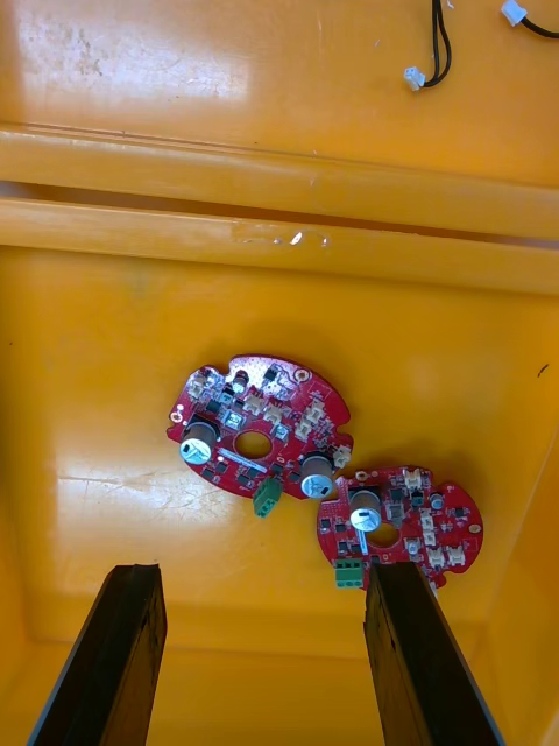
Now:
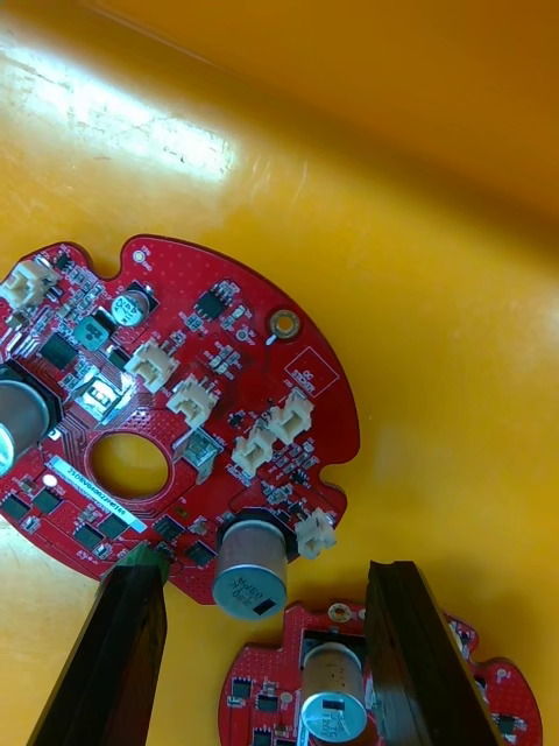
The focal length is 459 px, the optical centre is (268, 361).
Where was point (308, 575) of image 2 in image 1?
[344, 467]
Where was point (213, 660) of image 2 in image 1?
[310, 517]
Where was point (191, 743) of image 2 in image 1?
[310, 559]
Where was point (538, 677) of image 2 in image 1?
[484, 496]
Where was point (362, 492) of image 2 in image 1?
[359, 423]
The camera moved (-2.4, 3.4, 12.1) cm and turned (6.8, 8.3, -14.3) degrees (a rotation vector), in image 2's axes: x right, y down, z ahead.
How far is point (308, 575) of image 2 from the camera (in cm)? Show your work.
Same point in image 1: (344, 467)
Lens distortion: small
Corrected for the turn = (344, 467) rotated by (-6.8, -8.3, 14.3) degrees = (243, 532)
Disparity in x = 243 − 308 = -65 px
Pixels from centre = 243 − 268 = -25 px
Depth = (focal length × move right − pixels from centre × move ahead) ÷ disparity = (459 × (-2.4) − (-25) × 12.1) ÷ (-65) = (-1101.6 − (-302.5)) ÷ (-65) = -799.1 ÷ (-65) = 12.3 cm
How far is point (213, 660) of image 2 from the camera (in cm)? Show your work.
Same point in image 1: (310, 517)
Lens distortion: small
Corrected for the turn = (310, 517) rotated by (-6.8, -8.3, 14.3) degrees = (195, 578)
Disparity in y = 578 − 660 = -82 px
Pixels from centre = 578 − 361 = 217 px
Depth = (focal length × move down − pixels from centre × move ahead) ÷ disparity = (459 × 3.4 − 217 × 12.1) ÷ (-82) = (1560.6 − 2625.7) ÷ (-82) = -1065.1 ÷ (-82) = 13.0 cm
